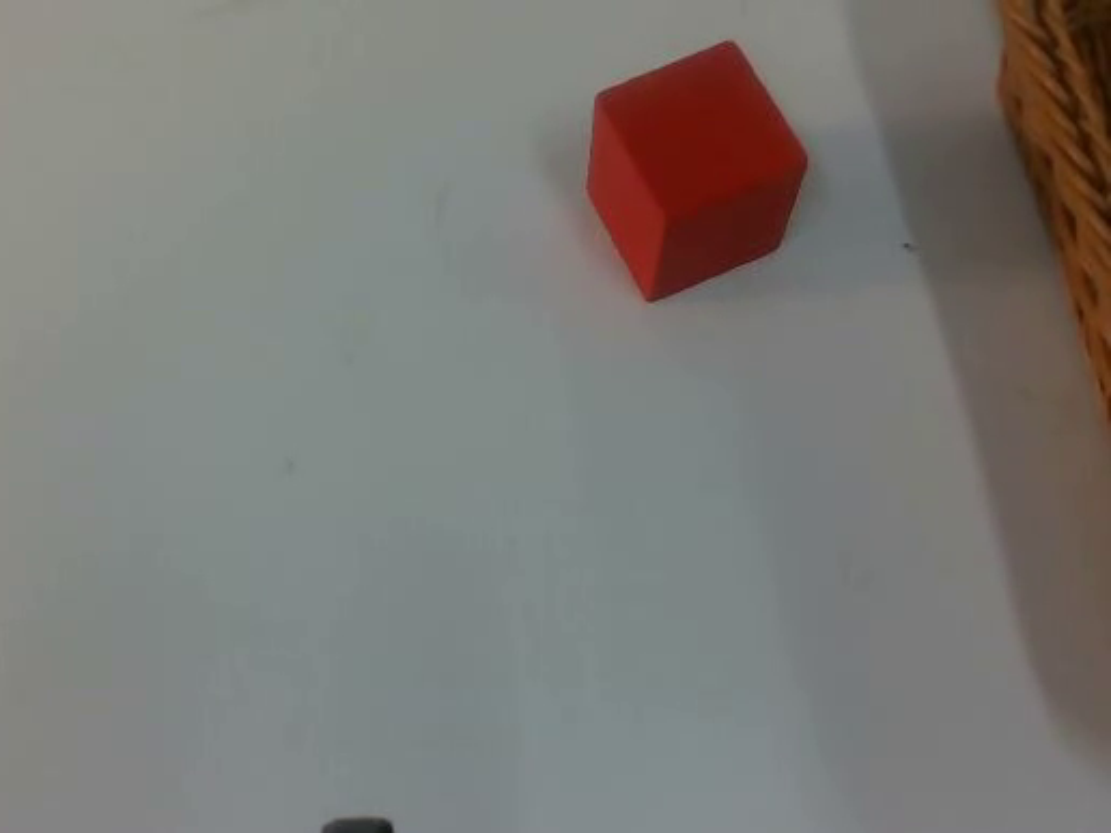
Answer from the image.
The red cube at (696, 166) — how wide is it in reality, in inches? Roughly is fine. 3 in.
